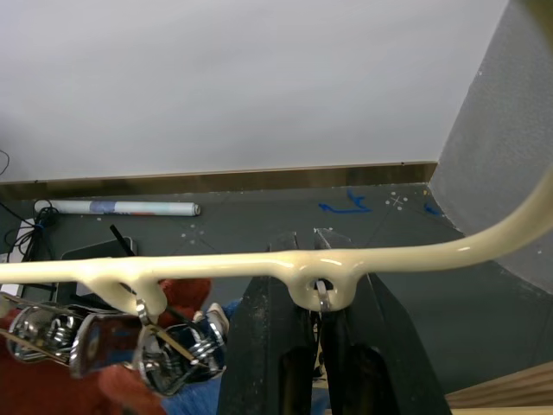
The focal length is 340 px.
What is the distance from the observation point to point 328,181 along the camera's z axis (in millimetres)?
1049

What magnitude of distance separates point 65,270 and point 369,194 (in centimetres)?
101.1

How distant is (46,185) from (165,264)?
126.7cm

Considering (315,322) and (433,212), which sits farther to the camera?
(433,212)

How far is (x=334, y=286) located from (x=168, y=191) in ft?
3.64

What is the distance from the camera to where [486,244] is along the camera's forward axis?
0.07m

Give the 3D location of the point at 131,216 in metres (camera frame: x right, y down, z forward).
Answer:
(-0.459, 0.024, 1.049)

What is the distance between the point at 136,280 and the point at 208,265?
0.049 feet

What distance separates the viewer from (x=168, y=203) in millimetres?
1048

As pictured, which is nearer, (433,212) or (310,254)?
(310,254)

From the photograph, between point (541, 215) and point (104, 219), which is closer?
point (541, 215)

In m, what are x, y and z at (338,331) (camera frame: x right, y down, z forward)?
(0.012, 0.024, 0.065)

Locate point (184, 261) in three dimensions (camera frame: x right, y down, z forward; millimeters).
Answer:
(-19, 11, 68)

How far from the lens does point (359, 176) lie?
3.370 feet

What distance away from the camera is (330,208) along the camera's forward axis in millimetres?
1008

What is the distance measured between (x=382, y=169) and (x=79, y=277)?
1.00 m

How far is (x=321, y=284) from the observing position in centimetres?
6.7

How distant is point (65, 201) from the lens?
3.597ft

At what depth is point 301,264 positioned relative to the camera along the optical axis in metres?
0.07

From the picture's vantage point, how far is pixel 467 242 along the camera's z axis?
0.07 metres
